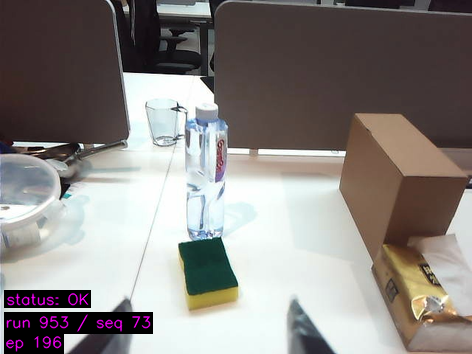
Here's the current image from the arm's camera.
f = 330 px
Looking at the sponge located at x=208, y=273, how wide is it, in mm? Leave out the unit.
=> 66
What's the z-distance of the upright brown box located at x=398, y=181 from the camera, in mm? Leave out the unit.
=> 460
